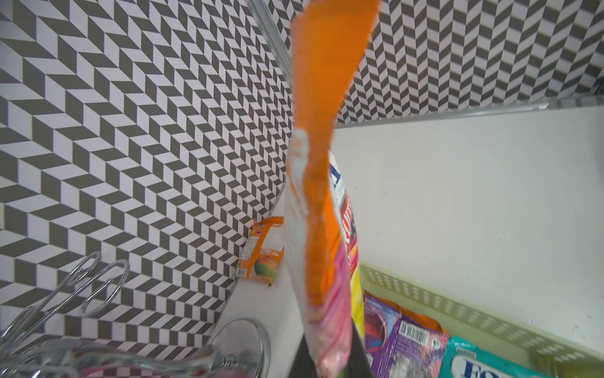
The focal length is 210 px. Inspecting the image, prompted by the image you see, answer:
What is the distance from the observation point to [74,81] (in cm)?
30.5

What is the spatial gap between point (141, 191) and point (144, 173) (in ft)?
0.100

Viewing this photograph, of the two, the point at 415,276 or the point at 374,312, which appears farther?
the point at 415,276

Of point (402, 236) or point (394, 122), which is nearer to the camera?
point (402, 236)

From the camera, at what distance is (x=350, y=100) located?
67.0cm

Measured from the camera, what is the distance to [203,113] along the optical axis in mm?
464

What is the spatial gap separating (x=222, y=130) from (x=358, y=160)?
13.77 inches

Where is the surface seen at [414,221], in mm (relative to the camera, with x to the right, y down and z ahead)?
(198, 40, 427)

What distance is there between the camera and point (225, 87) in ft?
1.651

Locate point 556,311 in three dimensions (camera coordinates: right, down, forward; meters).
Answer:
(0.327, 0.142, 0.286)

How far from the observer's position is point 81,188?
1.054 feet

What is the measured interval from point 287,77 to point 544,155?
2.151 ft

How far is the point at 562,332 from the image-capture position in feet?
0.898

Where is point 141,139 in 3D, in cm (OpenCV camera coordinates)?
(-31.2, -10.0, 37.5)

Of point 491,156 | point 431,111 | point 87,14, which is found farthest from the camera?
point 431,111

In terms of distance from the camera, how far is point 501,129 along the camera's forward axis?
45.9 centimetres

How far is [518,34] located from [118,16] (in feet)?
2.369

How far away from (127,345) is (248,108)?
1.739 feet

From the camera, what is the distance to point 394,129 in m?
0.580

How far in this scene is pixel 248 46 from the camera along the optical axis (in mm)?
545

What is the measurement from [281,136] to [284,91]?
132 mm

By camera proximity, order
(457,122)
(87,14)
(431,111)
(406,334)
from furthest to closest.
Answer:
(431,111)
(457,122)
(87,14)
(406,334)

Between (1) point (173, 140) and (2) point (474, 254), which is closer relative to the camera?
(2) point (474, 254)
